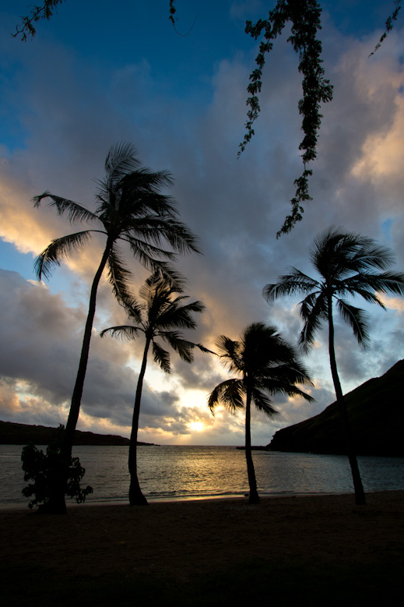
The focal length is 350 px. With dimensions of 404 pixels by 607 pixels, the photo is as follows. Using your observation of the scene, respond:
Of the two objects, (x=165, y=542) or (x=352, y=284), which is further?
(x=352, y=284)

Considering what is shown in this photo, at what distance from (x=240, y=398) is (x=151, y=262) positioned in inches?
336

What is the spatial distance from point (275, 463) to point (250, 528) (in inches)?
2854

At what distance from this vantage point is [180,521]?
36.8 feet

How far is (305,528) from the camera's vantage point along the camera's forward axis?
909 cm

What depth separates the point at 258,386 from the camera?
1807 cm

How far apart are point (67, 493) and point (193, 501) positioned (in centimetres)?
1071

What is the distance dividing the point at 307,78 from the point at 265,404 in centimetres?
1588

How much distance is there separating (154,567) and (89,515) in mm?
8391

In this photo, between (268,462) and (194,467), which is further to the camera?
(268,462)

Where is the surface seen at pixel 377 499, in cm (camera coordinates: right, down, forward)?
(924, 1031, 1804)

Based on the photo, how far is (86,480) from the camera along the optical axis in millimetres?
36728

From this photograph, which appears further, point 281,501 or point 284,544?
point 281,501

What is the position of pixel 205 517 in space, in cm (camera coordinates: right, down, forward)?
(11, 768, 1239)

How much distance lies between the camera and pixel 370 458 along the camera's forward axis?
75515 mm

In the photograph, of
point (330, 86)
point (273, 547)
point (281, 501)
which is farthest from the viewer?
point (281, 501)

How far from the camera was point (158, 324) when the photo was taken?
17.3 meters

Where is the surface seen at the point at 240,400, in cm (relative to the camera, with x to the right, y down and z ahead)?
(201, 514, 1818)

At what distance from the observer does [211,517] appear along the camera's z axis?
12112mm

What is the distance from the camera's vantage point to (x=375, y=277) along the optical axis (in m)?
13.6

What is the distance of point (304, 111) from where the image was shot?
4665 mm

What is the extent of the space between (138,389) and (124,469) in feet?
148

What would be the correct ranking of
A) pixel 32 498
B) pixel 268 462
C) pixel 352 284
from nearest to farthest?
pixel 352 284 < pixel 32 498 < pixel 268 462
